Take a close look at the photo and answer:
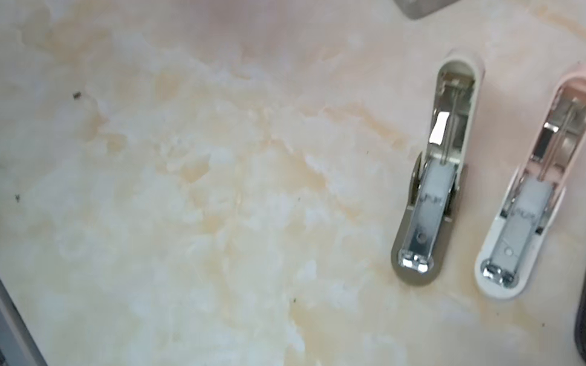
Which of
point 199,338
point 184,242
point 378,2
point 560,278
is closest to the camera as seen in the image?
point 560,278

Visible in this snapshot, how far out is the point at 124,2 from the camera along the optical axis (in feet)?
1.206

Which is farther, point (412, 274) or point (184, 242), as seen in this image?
point (184, 242)

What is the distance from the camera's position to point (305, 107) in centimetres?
27.4

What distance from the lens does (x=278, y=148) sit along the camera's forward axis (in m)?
0.266

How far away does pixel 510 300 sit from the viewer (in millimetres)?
185

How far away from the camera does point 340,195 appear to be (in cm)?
23.9

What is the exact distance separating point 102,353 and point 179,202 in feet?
0.273

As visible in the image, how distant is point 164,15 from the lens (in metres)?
0.349

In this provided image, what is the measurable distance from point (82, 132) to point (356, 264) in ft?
0.680

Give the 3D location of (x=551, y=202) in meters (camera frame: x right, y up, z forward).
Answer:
(0.128, -0.009, 0.178)

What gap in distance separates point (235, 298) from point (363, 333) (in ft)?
0.236

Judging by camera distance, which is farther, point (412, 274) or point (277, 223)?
point (277, 223)

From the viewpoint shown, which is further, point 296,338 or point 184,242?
point 184,242

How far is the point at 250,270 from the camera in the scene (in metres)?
0.237

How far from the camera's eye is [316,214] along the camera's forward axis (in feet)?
0.783

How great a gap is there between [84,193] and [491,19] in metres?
0.286

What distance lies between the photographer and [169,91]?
1.024 feet

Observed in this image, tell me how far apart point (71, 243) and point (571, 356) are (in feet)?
0.925

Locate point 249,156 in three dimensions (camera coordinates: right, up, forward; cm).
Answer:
(-2.4, 1.5, 27.0)

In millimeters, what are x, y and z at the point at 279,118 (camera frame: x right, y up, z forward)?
(-6, 39, 276)

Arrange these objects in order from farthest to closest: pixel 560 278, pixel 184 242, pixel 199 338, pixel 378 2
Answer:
pixel 378 2, pixel 184 242, pixel 199 338, pixel 560 278

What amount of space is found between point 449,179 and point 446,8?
0.142m
